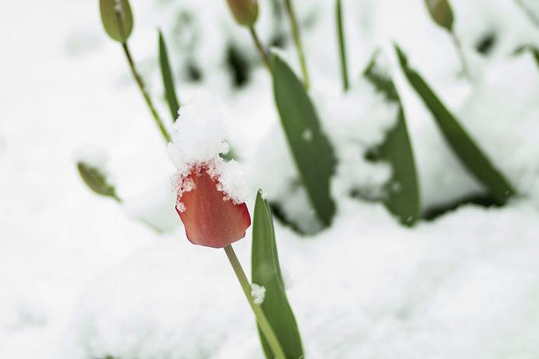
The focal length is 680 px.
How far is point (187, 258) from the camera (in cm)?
43.5
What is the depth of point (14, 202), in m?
0.541
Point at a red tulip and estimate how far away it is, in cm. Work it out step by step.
Position in the image: (210, 210)
Edges: (184, 175), (232, 243)
Apparent span = sqrt((232 - 184)^2 + (243 - 175)^2) = 83 px
Real span: about 3.3 cm
Depth = focal length * real span / apparent span = 680 * 3.3 / 83 = 27.0 cm
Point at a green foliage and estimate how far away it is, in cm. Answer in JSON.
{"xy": [275, 298], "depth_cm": 33.0}
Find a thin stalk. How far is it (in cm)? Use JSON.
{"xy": [266, 326], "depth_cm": 32.2}
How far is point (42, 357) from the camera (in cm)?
41.1
